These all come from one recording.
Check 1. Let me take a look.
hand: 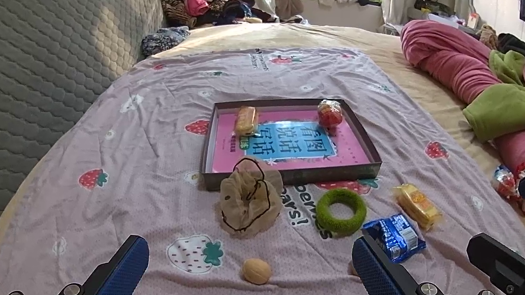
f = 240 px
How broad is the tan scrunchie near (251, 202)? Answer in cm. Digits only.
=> 8.6
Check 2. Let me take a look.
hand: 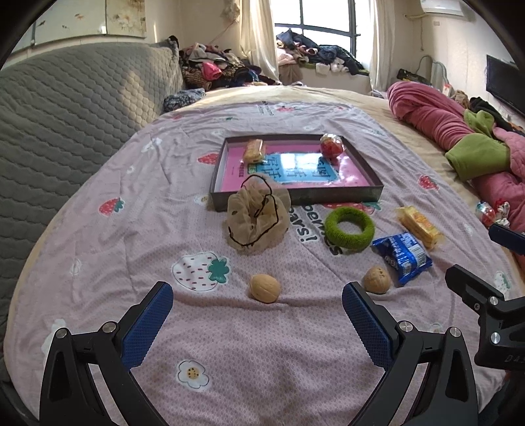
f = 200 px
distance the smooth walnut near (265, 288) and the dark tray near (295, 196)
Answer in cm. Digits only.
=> 16.9
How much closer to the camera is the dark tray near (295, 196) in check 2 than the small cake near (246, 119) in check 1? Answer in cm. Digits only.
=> 16.9
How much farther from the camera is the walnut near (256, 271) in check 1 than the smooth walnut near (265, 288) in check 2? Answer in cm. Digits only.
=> 5.8
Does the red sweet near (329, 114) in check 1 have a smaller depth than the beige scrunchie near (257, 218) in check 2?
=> Nope.
